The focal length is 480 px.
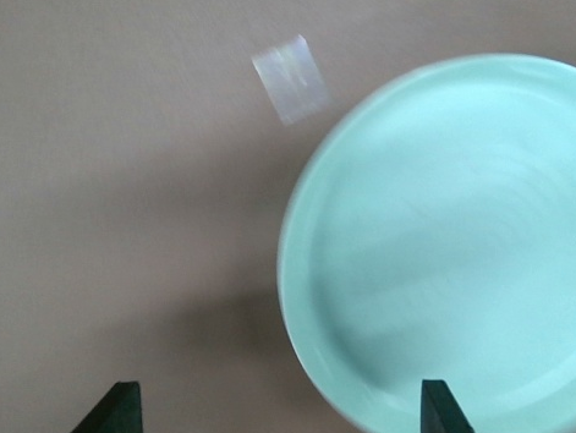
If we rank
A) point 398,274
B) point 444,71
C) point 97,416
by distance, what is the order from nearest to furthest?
point 97,416, point 444,71, point 398,274

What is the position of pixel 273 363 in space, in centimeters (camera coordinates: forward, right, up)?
(23.1, -0.7, -7.1)

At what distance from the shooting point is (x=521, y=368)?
0.758 ft

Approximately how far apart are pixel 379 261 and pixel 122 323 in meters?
0.12

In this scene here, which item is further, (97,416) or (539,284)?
(539,284)

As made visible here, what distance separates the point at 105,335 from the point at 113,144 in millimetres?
89

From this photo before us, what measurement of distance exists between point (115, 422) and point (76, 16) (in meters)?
0.16

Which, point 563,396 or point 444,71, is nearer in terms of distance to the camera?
point 444,71

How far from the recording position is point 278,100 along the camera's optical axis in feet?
0.67

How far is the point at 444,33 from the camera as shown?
0.649ft

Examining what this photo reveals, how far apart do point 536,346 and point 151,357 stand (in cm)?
18.8

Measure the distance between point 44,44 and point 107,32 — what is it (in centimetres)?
2.6

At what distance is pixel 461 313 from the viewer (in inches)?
8.83

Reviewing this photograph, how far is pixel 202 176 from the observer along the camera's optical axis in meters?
0.21

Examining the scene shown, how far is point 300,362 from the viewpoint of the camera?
23.1cm

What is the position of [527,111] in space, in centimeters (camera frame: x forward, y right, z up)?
(20.3, 10.6, 4.6)

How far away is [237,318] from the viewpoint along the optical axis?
0.740 feet

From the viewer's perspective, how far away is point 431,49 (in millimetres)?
199

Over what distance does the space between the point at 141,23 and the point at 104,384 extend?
0.17 m

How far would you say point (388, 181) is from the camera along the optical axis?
21.1 cm

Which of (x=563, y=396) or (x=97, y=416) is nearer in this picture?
(x=97, y=416)

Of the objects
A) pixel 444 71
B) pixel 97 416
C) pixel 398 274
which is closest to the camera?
pixel 97 416

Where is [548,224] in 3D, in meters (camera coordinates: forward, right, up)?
(0.215, 0.122, -0.004)
